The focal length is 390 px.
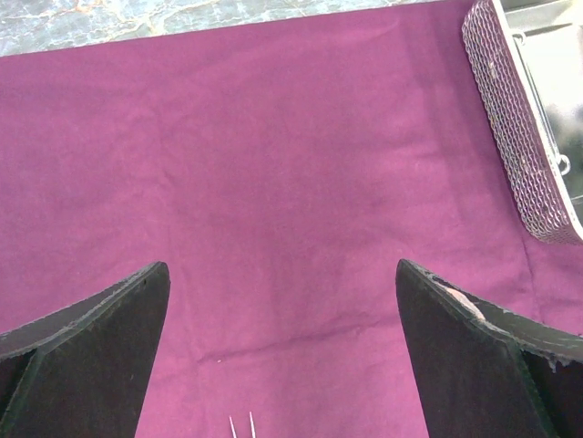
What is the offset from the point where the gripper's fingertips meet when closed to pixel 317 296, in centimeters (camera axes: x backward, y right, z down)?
(-20.0, 2.7, 4.9)

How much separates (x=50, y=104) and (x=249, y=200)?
20.2 cm

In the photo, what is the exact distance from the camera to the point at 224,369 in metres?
0.336

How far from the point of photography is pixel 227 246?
1.145 ft

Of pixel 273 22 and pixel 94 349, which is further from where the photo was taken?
pixel 273 22

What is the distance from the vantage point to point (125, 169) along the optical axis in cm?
35.1

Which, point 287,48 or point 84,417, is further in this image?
point 287,48

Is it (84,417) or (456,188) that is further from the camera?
(456,188)

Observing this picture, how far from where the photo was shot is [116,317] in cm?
10.1

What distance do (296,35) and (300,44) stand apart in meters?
0.010

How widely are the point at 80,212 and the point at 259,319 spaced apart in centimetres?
18.4

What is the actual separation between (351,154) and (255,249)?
4.91 inches

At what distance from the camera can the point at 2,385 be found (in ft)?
0.198

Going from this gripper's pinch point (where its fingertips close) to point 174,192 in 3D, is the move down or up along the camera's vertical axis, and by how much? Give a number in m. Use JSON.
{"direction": "up", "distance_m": 0.042}

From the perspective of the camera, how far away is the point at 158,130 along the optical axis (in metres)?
0.358

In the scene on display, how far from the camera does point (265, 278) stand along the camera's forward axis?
348 mm

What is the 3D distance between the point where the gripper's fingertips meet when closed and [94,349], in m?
0.074

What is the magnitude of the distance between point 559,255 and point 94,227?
0.427 meters

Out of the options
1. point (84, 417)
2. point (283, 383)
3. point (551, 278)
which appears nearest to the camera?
point (84, 417)

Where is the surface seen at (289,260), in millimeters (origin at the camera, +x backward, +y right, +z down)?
(-352, -2, 37)

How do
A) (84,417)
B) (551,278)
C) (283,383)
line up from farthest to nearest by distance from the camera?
(551,278), (283,383), (84,417)

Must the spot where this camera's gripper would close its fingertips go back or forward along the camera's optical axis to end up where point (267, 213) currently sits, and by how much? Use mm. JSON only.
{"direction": "forward", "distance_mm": 206}

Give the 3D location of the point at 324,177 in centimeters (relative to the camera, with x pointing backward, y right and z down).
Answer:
(-36.4, 3.0, -3.8)

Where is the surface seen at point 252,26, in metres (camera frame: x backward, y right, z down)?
(-0.378, -0.038, -0.185)

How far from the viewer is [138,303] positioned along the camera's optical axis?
11.5 centimetres

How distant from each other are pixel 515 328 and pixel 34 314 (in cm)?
36.7

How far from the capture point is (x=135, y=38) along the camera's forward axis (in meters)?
0.368
